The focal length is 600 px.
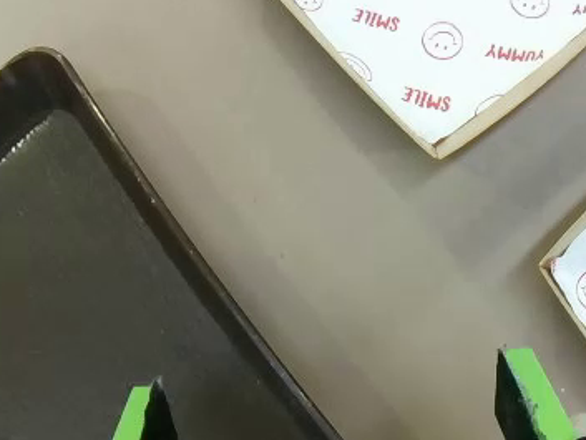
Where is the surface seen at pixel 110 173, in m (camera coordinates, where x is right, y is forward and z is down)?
(-0.084, 0.267, -0.021)

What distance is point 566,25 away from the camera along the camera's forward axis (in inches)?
9.34

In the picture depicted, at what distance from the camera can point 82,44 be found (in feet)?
0.917

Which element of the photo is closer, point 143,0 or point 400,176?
point 400,176

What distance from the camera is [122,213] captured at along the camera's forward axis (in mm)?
263

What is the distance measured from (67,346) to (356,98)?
0.564ft

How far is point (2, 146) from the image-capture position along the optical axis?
28.0cm

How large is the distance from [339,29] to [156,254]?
12.7 cm

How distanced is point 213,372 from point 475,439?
113 millimetres

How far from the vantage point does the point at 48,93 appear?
27.5cm

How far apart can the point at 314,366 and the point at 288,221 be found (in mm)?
61

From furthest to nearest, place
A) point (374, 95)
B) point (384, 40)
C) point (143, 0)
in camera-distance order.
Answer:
point (143, 0) > point (384, 40) > point (374, 95)

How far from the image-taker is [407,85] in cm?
24.7

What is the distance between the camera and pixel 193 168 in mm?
262

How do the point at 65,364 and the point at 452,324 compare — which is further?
the point at 65,364

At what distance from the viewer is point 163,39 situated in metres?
0.271

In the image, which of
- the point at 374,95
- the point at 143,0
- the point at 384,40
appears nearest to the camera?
the point at 374,95

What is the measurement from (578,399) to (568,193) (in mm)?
87

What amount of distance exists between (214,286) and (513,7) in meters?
0.177

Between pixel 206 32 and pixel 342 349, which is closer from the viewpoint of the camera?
pixel 342 349

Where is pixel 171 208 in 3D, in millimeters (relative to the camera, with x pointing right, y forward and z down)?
(-53, 262, -5)

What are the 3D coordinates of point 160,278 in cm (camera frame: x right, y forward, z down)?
(-5.8, 25.7, 2.6)

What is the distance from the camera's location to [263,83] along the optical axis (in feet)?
0.853
